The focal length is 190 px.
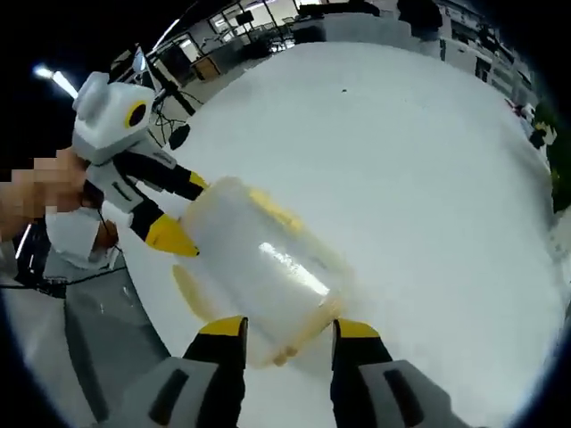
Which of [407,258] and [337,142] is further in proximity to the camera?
[337,142]

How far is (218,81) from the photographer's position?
9.335 ft

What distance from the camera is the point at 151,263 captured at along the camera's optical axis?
0.29 metres

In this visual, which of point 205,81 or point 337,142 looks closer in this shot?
point 337,142

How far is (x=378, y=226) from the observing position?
0.20 meters

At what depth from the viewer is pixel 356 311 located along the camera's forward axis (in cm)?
17.1

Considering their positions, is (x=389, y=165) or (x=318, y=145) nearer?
(x=389, y=165)

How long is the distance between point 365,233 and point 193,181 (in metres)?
0.20

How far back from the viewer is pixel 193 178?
193 millimetres

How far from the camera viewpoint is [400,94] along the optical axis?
0.898 ft

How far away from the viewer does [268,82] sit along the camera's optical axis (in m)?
0.45

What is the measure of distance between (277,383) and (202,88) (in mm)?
4527

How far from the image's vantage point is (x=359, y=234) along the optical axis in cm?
20.1

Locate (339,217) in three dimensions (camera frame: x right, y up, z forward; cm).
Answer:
(6.3, 1.2, 21.7)

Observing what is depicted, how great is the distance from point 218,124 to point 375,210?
0.43 m

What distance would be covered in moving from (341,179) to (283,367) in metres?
0.24

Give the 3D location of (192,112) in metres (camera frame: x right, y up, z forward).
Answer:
(-0.465, 0.568, 0.720)

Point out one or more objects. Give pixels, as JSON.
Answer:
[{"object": "container", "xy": [259, 267]}]
